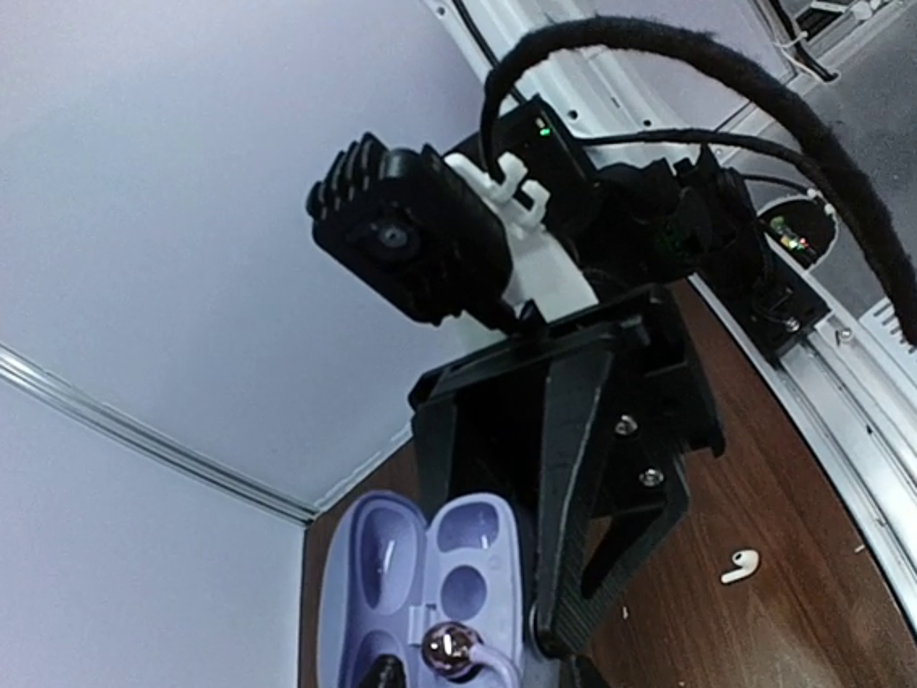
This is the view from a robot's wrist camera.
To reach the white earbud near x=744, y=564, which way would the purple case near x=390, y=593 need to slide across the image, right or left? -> right
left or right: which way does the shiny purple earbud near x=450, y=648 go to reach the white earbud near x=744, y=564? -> right
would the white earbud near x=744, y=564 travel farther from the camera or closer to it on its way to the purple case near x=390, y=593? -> closer
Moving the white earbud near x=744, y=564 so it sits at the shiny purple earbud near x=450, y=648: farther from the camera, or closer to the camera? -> closer
